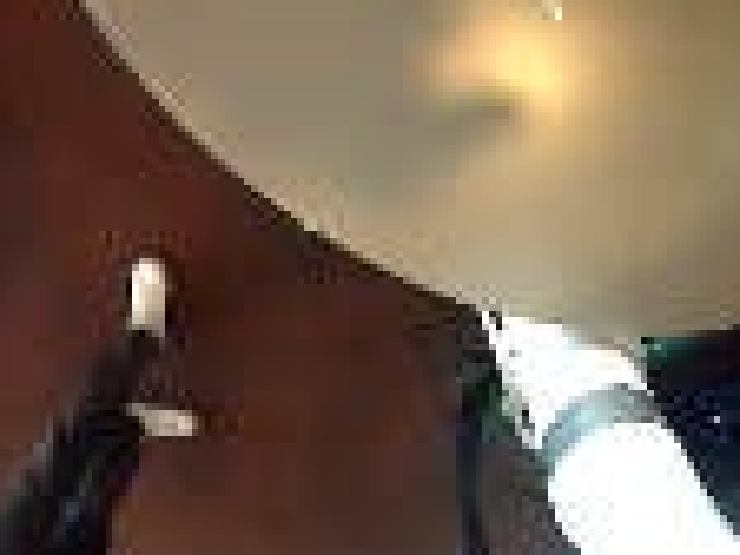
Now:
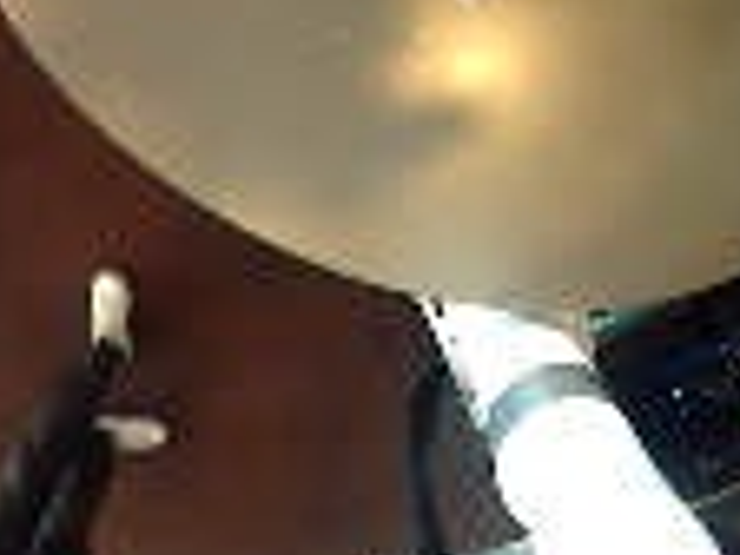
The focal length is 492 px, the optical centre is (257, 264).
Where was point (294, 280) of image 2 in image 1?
[333, 277]
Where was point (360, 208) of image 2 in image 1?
[412, 207]
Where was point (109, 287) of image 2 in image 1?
[148, 274]
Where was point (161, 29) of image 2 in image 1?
[227, 18]
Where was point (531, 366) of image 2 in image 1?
[589, 387]
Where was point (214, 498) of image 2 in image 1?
[239, 490]
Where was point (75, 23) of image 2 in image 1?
[139, 8]
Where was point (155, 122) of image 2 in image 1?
[216, 112]
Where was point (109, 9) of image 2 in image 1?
out of view
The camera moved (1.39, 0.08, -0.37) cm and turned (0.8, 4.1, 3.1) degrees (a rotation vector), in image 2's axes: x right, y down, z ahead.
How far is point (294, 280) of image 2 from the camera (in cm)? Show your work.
Same point in image 1: (333, 277)
Lens distortion: small
With the camera's turn undone = (333, 277) rotated by (-0.8, -4.1, -3.1) degrees = (298, 281)
Shift in x = 298 - 294 = 4 px, too small to triangulate
Depth: about 125.4 cm
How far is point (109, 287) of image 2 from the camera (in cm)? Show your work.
Same point in image 1: (148, 274)
Lens distortion: small
With the camera's turn undone = (148, 274) rotated by (-0.8, -4.1, -3.1) degrees = (111, 288)
Shift in x = 111 - 109 = 2 px, too small to triangulate
Depth: about 127.9 cm
